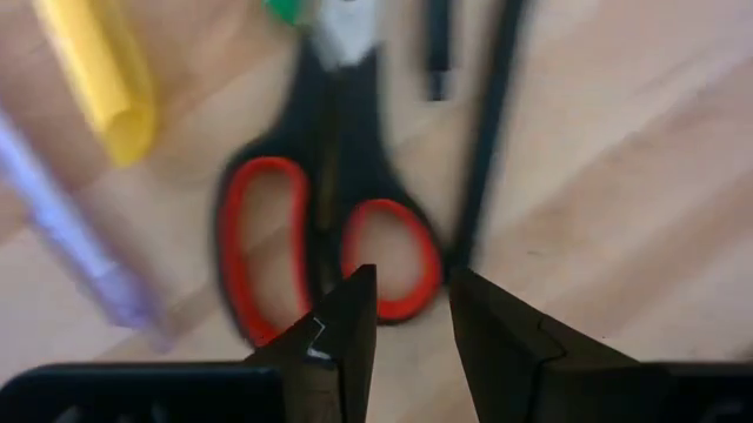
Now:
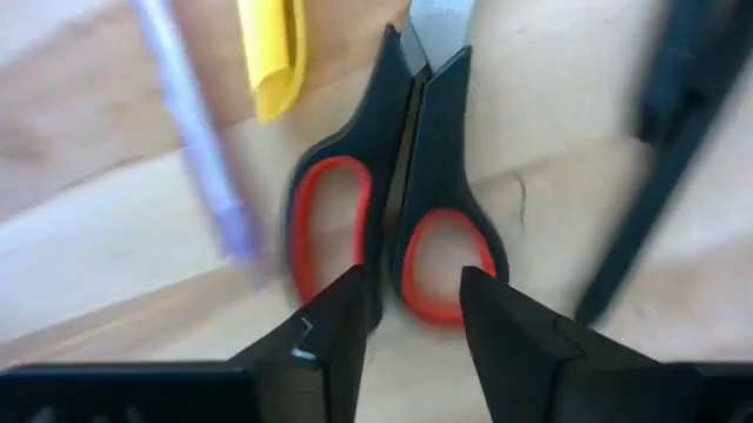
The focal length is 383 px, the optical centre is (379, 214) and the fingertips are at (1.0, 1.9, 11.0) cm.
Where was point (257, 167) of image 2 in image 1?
[127, 218]
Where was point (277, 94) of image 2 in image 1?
[131, 132]
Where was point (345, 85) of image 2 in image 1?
[201, 113]
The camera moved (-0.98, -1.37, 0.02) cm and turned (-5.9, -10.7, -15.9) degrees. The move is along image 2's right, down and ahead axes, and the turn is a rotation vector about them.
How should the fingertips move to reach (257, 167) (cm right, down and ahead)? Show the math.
Same point in image 1: (127, 218)
Lens distortion: small
Without the rotation = (127, 218) rotated by (5.9, 10.7, 15.9) degrees = (229, 126)
Disparity in y = 126 - 167 = -41 px
Pixels from centre = 126 - 214 = -88 px
Depth = (focal length * move down - pixels from centre * move ahead) / disparity = (383 * (-1.37) - (-88) * 0.02) / (-41) = (-524.71 - (-1.76)) / (-41) = -522.95 / (-41) = 12.8 cm
Right of the camera = (x - centre x) * depth / focal length = (257 - 379) * 12.8 / 383 = -4.1 cm
Down from the camera = (y - centre y) * depth / focal length = (167 - 214) * 12.8 / 383 = -1.6 cm
Offset = (right, down, depth) - fingertips = (-4.1, -1.6, 12.8) - (1.0, 1.9, 11.0) = (-5.1, -3.5, 1.8) cm
Is that point where the fingertips would close? no
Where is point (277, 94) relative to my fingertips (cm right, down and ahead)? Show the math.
Same point in image 1: (131, 132)
Lens distortion: small
Without the rotation = (131, 132) rotated by (5.9, 10.7, 15.9) degrees = (249, 47)
Disparity in y = 47 - 94 = -47 px
Pixels from centre = 47 - 214 = -167 px
Depth = (focal length * move down - pixels from centre * move ahead) / disparity = (383 * (-1.37) - (-167) * 0.02) / (-47) = (-524.71 - (-3.34)) / (-47) = -521.37 / (-47) = 11.1 cm
Right of the camera = (x - centre x) * depth / focal length = (277 - 379) * 11.1 / 383 = -3.0 cm
Down from the camera = (y - centre y) * depth / focal length = (94 - 214) * 11.1 / 383 = -3.5 cm
Offset = (right, down, depth) - fingertips = (-3.0, -3.5, 11.1) - (1.0, 1.9, 11.0) = (-4.0, -5.4, 0.1) cm
Is that point where the fingertips would close? no
